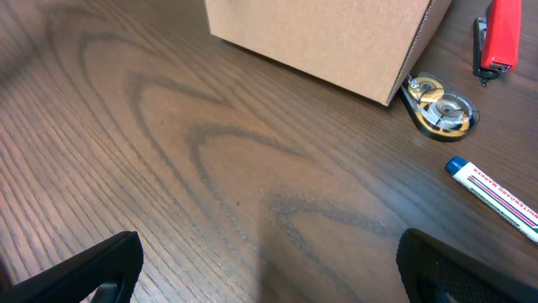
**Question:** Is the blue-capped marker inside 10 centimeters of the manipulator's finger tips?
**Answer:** no

